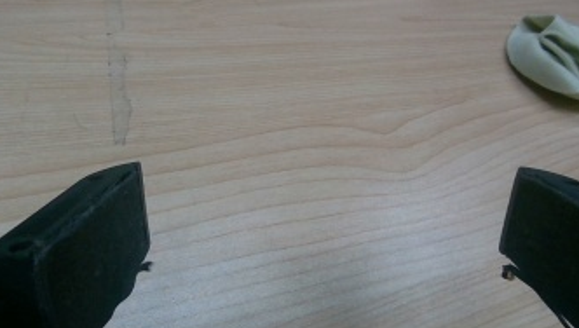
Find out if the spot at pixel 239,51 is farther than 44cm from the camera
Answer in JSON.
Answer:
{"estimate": false}
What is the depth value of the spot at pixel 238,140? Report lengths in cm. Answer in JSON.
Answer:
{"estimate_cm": 17.3}
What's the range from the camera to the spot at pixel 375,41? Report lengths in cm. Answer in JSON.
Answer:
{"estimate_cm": 24.9}
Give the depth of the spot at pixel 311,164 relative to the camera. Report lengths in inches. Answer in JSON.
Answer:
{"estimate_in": 6.6}
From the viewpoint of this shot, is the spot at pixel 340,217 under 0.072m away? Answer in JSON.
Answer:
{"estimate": false}
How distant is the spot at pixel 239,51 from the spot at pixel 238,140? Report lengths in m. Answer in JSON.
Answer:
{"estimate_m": 0.076}
